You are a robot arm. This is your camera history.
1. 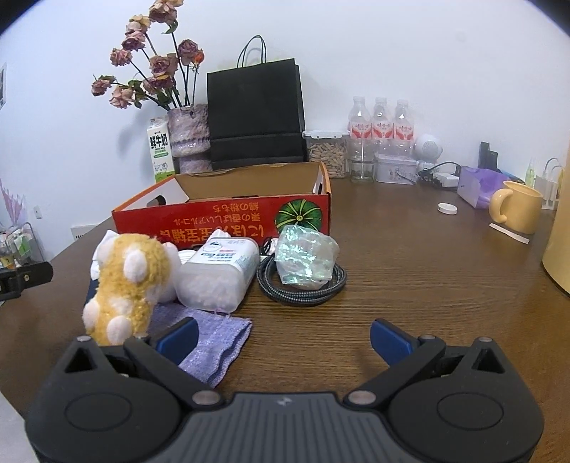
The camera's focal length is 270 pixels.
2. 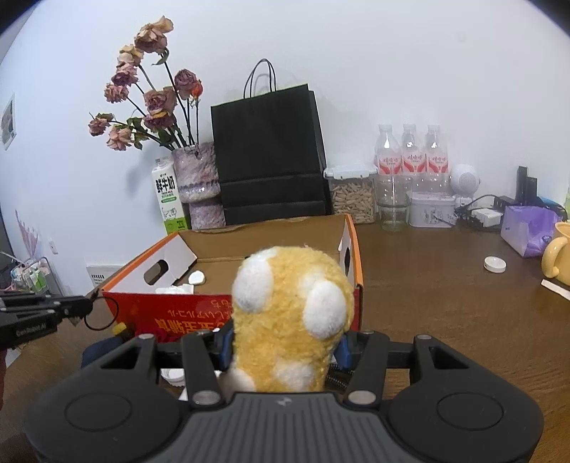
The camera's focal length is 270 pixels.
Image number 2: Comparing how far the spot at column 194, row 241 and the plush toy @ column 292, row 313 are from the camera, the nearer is the plush toy @ column 292, row 313.
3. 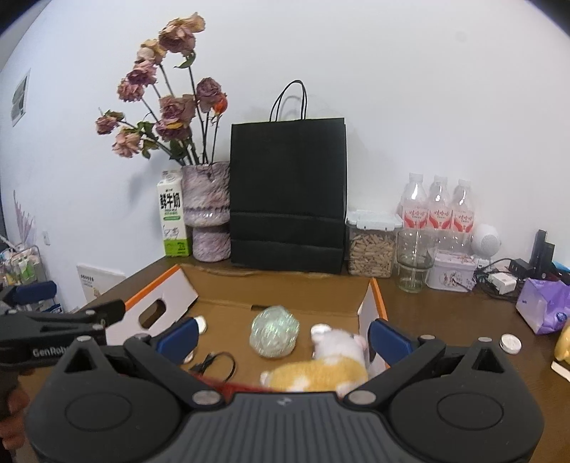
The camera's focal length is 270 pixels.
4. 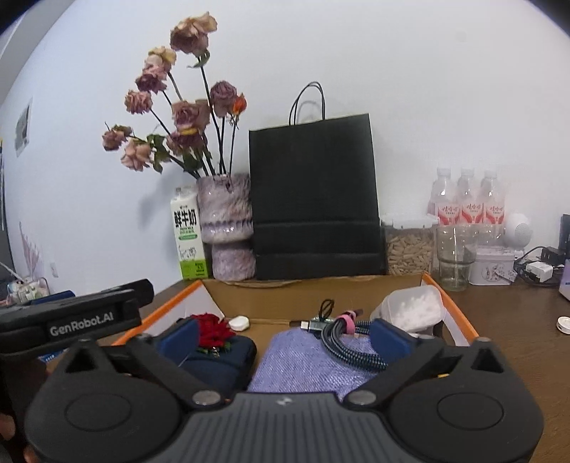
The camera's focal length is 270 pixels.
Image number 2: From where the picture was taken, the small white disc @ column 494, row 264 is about 0.32m away.
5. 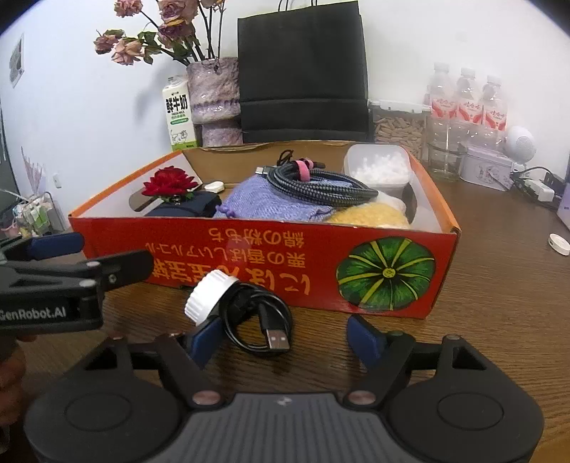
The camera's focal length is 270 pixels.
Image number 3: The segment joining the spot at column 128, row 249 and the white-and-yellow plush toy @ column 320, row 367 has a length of 0.92m.
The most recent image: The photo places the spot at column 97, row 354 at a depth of 0.07m.
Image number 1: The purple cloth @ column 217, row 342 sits 0.20m from the camera.
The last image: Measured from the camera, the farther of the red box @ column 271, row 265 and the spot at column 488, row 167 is the spot at column 488, row 167.
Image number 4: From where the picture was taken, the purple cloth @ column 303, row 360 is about 0.21m away.
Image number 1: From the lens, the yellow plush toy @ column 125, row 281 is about 0.17m away.
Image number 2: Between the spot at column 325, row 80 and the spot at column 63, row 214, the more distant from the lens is the spot at column 63, row 214.
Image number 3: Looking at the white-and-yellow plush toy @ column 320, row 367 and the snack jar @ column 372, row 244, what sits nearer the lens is the white-and-yellow plush toy.
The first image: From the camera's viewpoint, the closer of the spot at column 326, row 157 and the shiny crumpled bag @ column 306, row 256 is the shiny crumpled bag @ column 306, row 256.
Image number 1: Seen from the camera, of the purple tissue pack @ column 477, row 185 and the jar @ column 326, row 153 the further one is the jar.
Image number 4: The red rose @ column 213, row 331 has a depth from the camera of 0.25m.
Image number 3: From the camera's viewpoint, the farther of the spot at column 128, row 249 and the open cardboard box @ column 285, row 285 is the spot at column 128, row 249.
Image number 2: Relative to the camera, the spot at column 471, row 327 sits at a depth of 0.24m.
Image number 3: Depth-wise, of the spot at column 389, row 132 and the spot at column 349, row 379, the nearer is the spot at column 349, row 379.
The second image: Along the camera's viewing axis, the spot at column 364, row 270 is 0.40m out.
